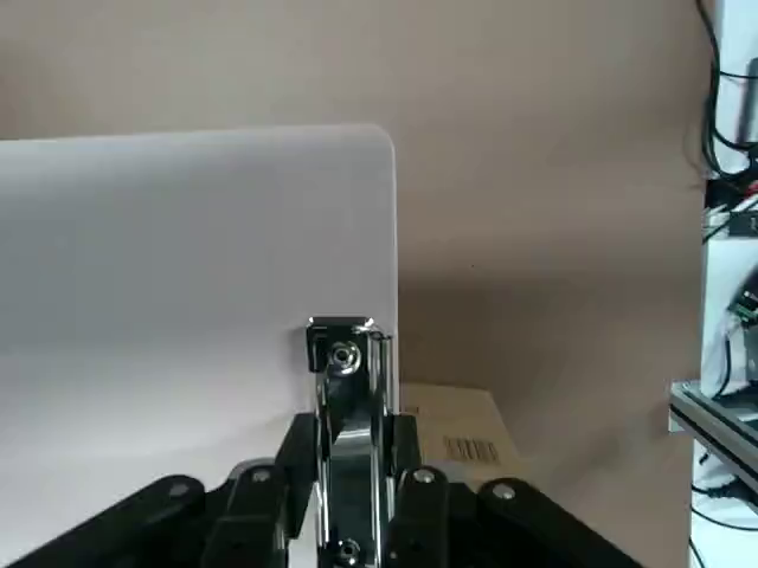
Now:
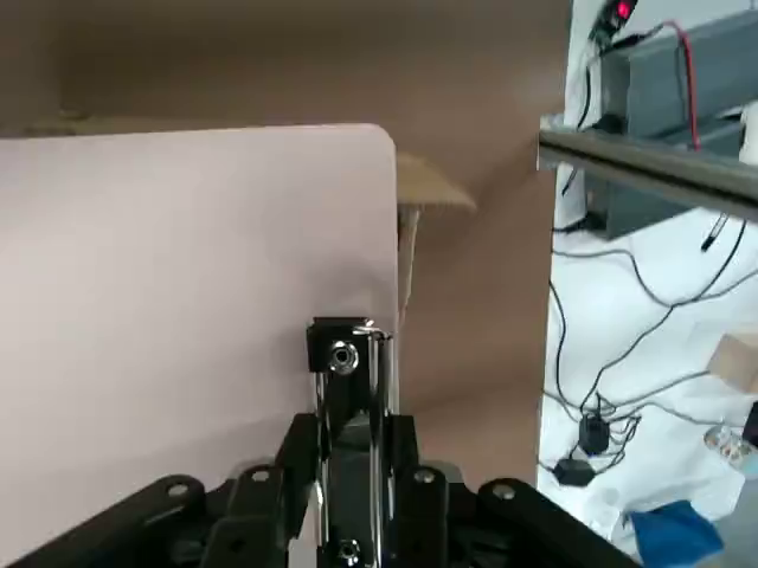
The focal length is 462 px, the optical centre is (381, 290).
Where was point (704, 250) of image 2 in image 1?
out of view
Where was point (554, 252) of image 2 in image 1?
[695, 512]
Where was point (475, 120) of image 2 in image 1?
[599, 382]
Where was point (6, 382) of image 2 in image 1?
out of view
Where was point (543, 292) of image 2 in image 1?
[681, 553]
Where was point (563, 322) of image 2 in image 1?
out of view
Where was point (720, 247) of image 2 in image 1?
out of view
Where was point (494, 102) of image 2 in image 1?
[619, 367]
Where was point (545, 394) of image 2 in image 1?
out of view
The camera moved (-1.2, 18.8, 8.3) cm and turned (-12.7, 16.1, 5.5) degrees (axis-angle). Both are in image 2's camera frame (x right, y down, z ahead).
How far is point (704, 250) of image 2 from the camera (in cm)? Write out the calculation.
In image 1: out of view, so can't triangulate
Depth ~ 85.6 cm
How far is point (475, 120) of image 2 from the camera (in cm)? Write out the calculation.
In image 1: (599, 382)
Lens distortion: small
Corrected for the turn = (599, 382) rotated by (12.7, -16.1, -5.5) degrees = (456, 261)
Parallax in y = 261 - 120 = 141 px
Pixels from centre = 261 - 290 = -29 px
Depth = (focal length * move down - pixels from centre * move ahead) / parallax = (462 * 18.8 - (-29) * 8.3) / 141 = (8685.6 - (-240.7)) / 141 = 8926.3 / 141 = 63.3 cm
